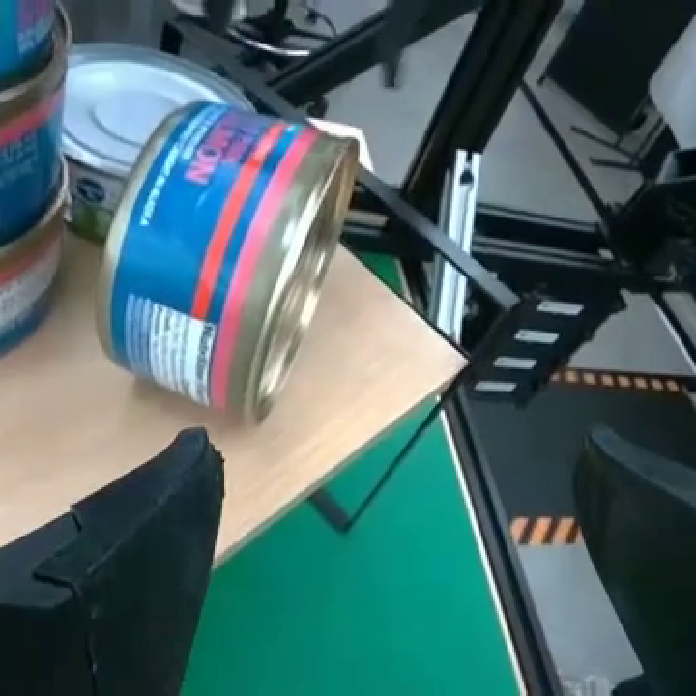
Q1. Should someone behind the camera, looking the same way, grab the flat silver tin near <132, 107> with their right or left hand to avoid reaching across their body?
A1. Left.

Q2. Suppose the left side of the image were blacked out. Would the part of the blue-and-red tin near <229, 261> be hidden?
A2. Yes.

